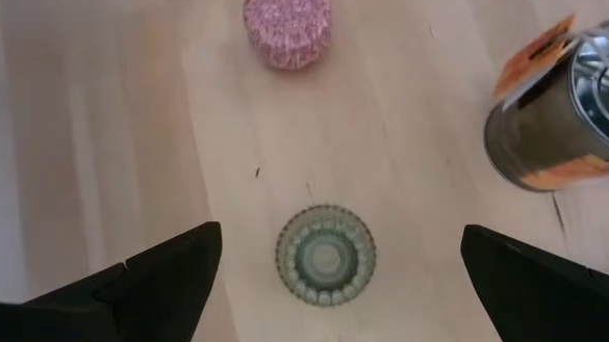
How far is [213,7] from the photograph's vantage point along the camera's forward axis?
11.07 inches

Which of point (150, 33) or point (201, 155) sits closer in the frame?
point (201, 155)

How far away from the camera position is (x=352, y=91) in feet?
0.851

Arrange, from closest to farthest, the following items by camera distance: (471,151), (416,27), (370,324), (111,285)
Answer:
1. (111,285)
2. (370,324)
3. (471,151)
4. (416,27)

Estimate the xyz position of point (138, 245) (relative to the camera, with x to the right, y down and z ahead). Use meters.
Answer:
(-0.119, 0.054, 0.242)

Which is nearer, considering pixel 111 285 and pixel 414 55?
pixel 111 285

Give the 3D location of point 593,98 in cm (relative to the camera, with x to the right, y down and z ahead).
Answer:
(13.8, -3.5, 15.8)

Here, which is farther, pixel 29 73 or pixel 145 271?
pixel 29 73

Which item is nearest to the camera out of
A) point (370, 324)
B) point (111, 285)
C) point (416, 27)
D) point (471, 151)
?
point (111, 285)

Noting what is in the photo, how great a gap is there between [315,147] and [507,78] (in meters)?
0.131

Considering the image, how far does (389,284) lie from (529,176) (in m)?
0.117

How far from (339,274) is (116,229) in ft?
0.542

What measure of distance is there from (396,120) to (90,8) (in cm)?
27.0

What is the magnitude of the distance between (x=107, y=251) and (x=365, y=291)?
186mm

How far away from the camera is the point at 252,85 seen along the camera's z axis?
0.867ft

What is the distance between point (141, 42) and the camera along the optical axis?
277mm

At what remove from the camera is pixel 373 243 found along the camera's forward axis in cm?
23.4

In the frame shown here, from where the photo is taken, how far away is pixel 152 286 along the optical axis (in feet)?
0.226

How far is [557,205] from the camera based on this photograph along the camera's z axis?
0.765ft

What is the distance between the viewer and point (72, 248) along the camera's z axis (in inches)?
9.59

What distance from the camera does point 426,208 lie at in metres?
0.238

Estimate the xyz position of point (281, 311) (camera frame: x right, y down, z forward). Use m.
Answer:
(-0.016, 0.096, 0.228)

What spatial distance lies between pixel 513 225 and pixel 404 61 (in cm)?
14.4
